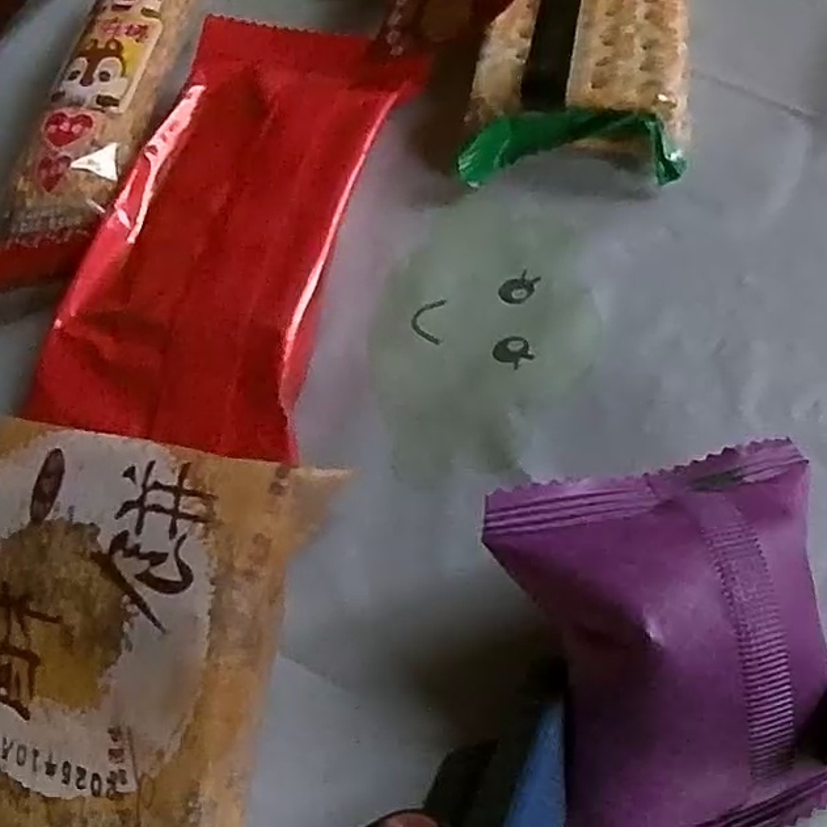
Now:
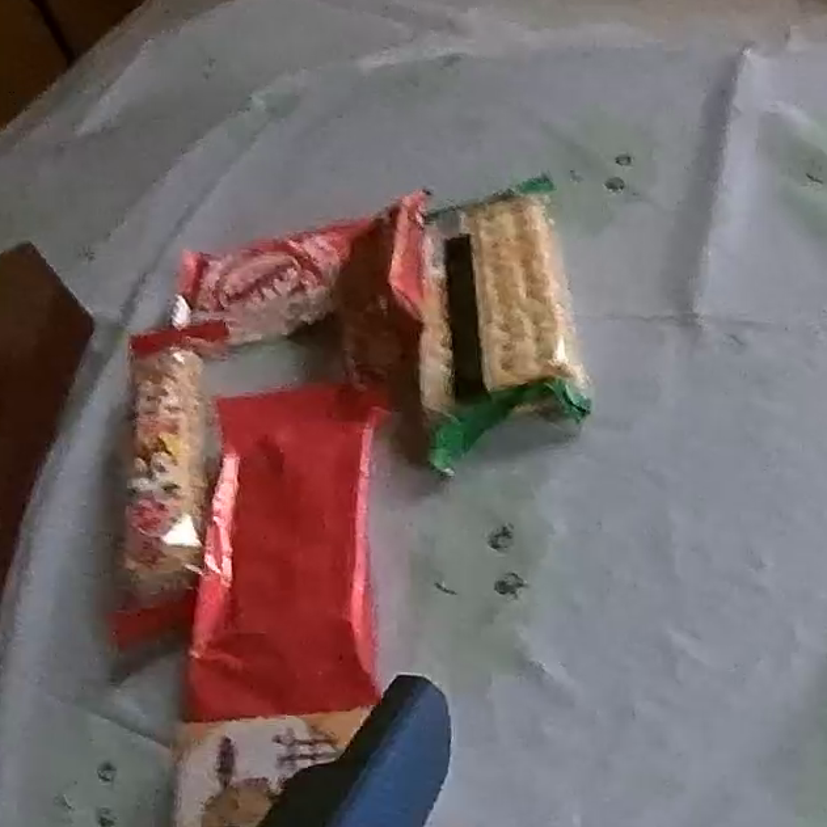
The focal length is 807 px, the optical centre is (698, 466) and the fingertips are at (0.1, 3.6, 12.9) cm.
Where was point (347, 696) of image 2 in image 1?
[242, 437]
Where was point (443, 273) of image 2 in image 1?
out of view
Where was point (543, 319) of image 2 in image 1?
[659, 48]
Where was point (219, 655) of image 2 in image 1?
[89, 334]
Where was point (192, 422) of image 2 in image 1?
[165, 36]
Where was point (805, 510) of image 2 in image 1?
out of view
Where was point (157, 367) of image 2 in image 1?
out of view
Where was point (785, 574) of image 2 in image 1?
out of view
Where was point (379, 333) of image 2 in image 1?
out of view
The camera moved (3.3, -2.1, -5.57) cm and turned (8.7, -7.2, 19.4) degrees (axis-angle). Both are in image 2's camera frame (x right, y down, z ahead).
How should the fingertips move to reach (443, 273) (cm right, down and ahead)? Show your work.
Match in image 1: out of view, so can't triangulate
Depth by eye ≈ 25.3 cm
Right of the camera ≈ -8.5 cm
Down from the camera ≈ -6.4 cm
Offset = (right, down, depth) − fingertips = (-8.5, -6.4, 25.3) − (0.1, 3.6, 12.9) = (-8.6, -10.0, 12.4) cm
Between the fingers? no
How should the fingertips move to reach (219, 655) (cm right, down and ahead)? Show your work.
Match in image 1: (89, 334)
Lens distortion: too large to triangulate
Depth by eye ≈ 18.7 cm
Right of the camera ≈ -13.0 cm
Down from the camera ≈ 5.2 cm
Offset = (right, down, depth) − fingertips = (-13.0, 5.2, 18.7) − (0.1, 3.6, 12.9) = (-13.1, 1.6, 5.8) cm
Between the fingers? no
